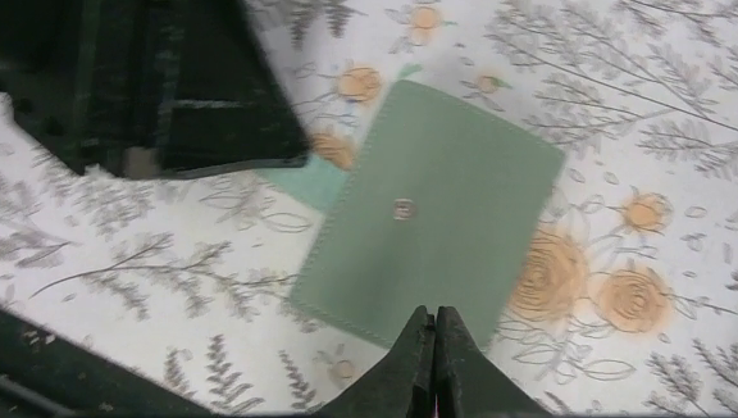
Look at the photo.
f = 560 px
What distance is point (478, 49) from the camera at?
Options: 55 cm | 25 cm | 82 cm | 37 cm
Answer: 25 cm
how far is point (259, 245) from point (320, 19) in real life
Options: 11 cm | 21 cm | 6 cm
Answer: 11 cm
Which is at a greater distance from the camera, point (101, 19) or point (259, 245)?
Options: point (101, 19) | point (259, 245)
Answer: point (259, 245)
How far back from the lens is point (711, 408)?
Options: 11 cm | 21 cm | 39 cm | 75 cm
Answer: 21 cm
